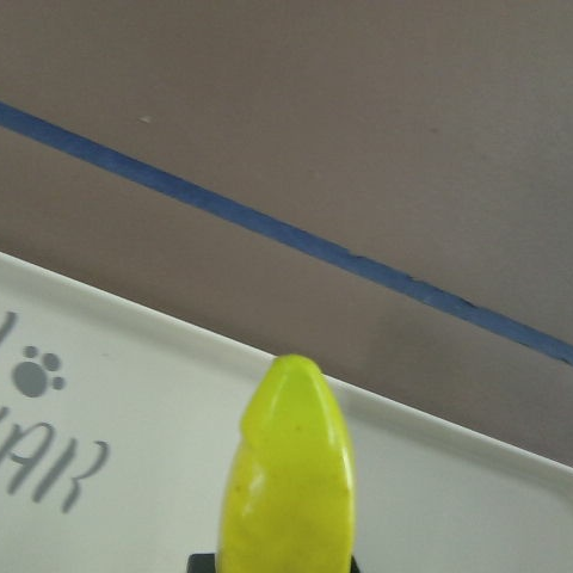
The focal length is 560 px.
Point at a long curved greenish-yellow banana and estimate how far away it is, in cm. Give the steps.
Location: (289, 498)
Edges: (233, 464), (352, 464)
Span in the image = 352 - 233 = 119 px
Real span ≈ 2.8 cm
Distance from the camera = focal length × real span / span in the image = 560 × 2.8 / 119 = 13.2 cm
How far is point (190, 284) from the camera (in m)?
0.238
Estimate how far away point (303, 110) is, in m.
0.263
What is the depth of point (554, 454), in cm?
26.2
